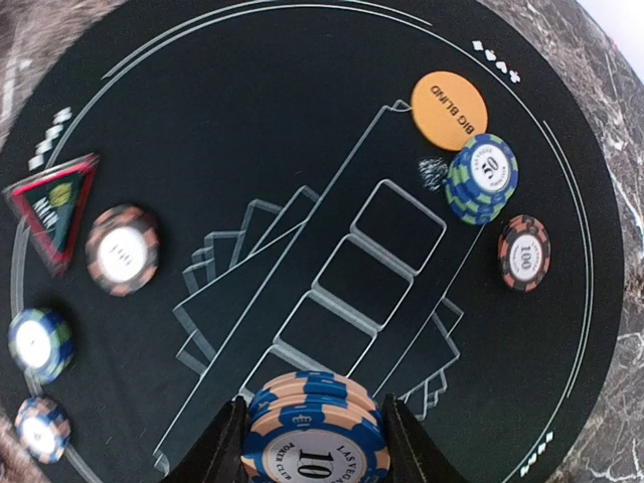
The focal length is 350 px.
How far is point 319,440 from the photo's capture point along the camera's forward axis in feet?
0.248

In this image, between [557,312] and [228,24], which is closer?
[228,24]

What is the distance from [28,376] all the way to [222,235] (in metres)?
0.169

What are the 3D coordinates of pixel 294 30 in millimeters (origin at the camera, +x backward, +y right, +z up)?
(-173, -11, 122)

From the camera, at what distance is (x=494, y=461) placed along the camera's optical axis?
0.190 meters

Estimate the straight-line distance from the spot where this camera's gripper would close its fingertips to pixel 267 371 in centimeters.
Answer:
8.7

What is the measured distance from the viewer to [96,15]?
0.163m

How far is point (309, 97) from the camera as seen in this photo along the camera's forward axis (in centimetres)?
17.4

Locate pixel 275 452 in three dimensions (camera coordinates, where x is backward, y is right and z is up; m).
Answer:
(-0.078, -0.010, -0.054)

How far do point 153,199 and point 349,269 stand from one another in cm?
11.0

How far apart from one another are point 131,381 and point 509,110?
0.931ft

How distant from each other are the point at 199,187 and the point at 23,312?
0.425 feet

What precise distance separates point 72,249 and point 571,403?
0.360 m

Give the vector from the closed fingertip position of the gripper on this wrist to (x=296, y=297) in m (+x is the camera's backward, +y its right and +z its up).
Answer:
(-0.082, -0.009, 0.024)

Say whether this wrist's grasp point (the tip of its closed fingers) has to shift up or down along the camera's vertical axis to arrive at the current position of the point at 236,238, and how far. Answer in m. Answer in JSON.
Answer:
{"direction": "up", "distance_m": 0.054}

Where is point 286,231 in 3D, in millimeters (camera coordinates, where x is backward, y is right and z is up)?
(-175, -13, 5)

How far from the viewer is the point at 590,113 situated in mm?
195

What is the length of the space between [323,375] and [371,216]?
0.108m

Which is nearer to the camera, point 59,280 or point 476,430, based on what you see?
point 59,280

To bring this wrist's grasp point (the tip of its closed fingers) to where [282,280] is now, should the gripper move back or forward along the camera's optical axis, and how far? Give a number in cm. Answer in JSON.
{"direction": "forward", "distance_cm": 8.1}

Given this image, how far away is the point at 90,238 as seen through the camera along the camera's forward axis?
15.7 centimetres

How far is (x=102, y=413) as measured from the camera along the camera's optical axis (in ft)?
0.547

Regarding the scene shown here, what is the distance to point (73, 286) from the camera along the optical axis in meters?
0.165

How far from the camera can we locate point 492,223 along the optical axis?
0.606 feet

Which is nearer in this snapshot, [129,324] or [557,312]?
[129,324]
